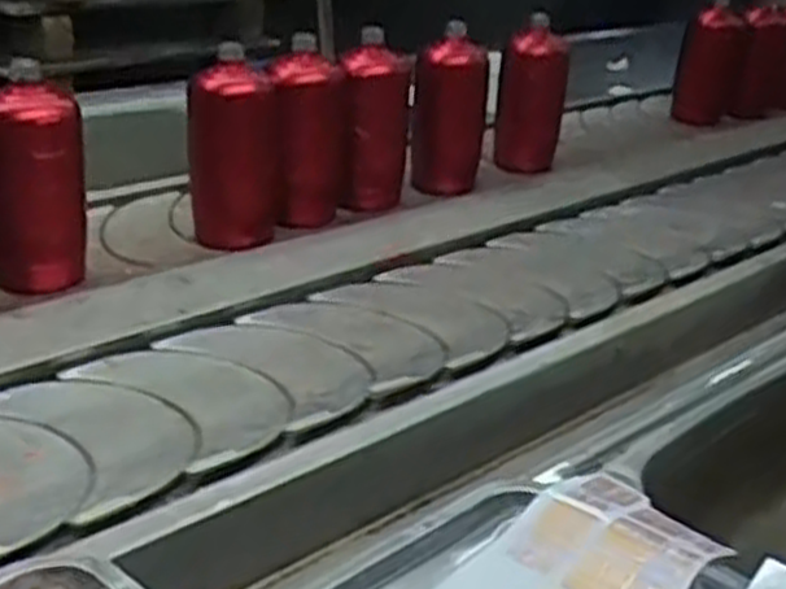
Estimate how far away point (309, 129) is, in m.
1.046
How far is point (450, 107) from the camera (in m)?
1.208
